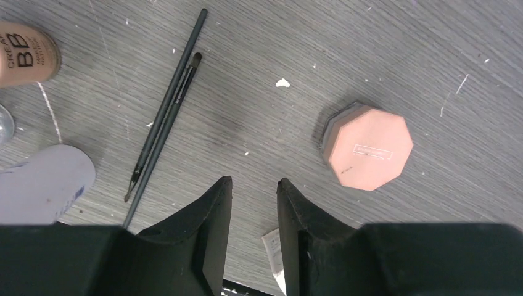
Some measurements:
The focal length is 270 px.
**Going 3 cm along the direction the fingers point: short of the tan bottle seen at [29, 52] still? Answer yes or no.**
Yes

**Is the gripper to the left of the tan bottle seen at [29, 52] in the image? Answer yes or no.**
No

